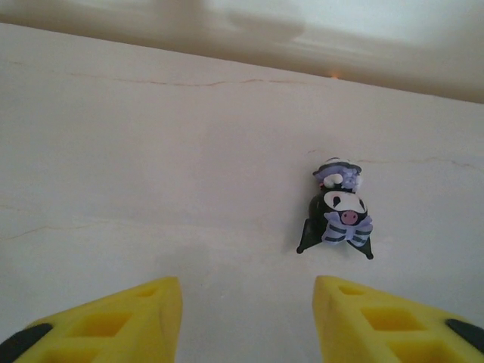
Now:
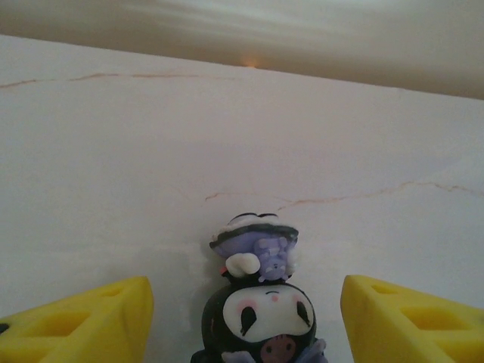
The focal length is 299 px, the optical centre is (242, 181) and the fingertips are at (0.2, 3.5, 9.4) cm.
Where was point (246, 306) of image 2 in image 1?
[336, 196]
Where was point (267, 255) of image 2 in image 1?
[346, 175]
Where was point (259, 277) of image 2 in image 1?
[341, 186]
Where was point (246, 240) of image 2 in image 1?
[335, 169]
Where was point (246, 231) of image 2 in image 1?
[335, 165]
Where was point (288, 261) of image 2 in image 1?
[356, 181]
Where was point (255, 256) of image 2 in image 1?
[341, 175]
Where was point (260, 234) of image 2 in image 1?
[342, 166]
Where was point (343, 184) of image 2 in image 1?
[388, 154]
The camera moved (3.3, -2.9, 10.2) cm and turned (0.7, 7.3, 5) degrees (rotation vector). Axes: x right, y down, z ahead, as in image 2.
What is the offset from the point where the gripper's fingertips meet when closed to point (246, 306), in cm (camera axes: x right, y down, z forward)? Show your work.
Same point in image 1: (336, 196)
Lens distortion: small
Without the rotation = (336, 196) rotated by (-0.7, -7.3, -5) degrees = (297, 193)
Disparity in y = 193 - 306 = -113 px
Pixels from centre = 193 - 181 = 12 px
Depth = (focal length * move down - pixels from centre * move ahead) / disparity = (299 * (-2.9) - 12 * 10.2) / (-113) = (-867.1 - 122.4) / (-113) = -989.5 / (-113) = 8.8 cm
Right of the camera = (x - centre x) * depth / focal length = (246 - 242) * 8.8 / 299 = 0.1 cm
Down from the camera = (y - centre y) * depth / focal length = (306 - 181) * 8.8 / 299 = 3.7 cm
From the fingertips = (right, down, depth) - fingertips = (0.1, 3.7, 8.8) - (0.2, 3.5, 9.4) = (-0.1, 0.2, -0.6) cm
Between the fingers? yes
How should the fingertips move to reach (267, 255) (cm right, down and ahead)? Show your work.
Same point in image 1: (346, 175)
Lens distortion: small
Without the rotation = (346, 175) rotated by (-0.7, -7.3, -5) degrees = (304, 172)
Disparity in y = 172 - 255 = -83 px
Pixels from centre = 172 - 181 = -9 px
Depth = (focal length * move down - pixels from centre * move ahead) / disparity = (299 * (-2.9) - (-9) * 10.2) / (-83) = (-867.1 - (-91.8)) / (-83) = -775.3 / (-83) = 9.3 cm
Right of the camera = (x - centre x) * depth / focal length = (267 - 242) * 9.3 / 299 = 0.8 cm
Down from the camera = (y - centre y) * depth / focal length = (255 - 181) * 9.3 / 299 = 2.3 cm
From the fingertips = (right, down, depth) - fingertips = (0.8, 2.3, 9.3) - (0.2, 3.5, 9.4) = (0.6, -1.2, -0.1) cm
Between the fingers? maybe
